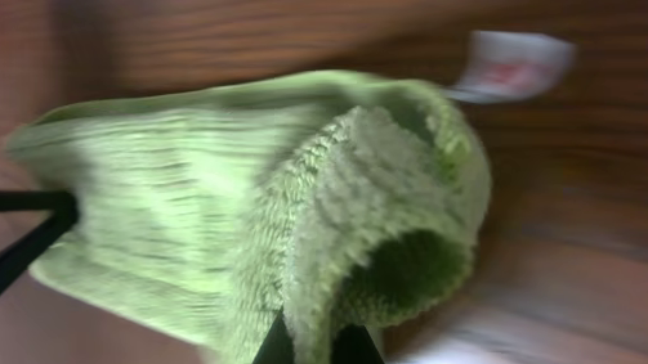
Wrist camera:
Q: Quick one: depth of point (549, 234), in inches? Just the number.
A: 4.7
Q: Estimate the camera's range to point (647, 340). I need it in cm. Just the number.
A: 11.1
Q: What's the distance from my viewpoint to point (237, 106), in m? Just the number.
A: 0.175
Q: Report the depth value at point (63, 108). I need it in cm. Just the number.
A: 23.0
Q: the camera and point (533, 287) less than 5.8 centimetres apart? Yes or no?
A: no
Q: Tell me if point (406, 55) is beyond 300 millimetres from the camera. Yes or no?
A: no
